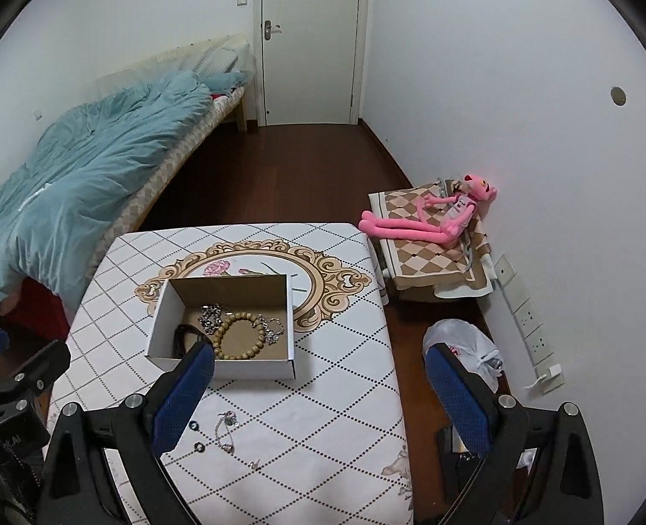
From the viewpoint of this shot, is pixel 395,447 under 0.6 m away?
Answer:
Yes.
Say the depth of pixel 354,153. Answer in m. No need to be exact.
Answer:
1.82 m.
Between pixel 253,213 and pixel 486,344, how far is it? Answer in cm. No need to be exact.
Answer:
114 cm.
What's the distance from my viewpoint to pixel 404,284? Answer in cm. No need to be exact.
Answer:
73 cm.
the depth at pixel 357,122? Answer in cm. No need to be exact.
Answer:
224 cm.
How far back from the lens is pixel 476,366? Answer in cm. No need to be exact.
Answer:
58 cm.
